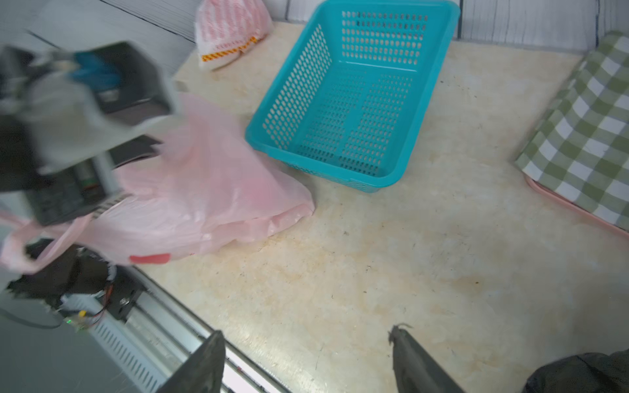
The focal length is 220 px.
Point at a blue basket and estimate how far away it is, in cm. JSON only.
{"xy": [337, 119], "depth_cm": 44.1}
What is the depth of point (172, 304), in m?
0.403
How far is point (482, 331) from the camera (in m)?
0.289
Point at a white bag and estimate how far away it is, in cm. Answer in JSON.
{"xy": [232, 23], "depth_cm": 53.8}
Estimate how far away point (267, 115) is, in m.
0.378
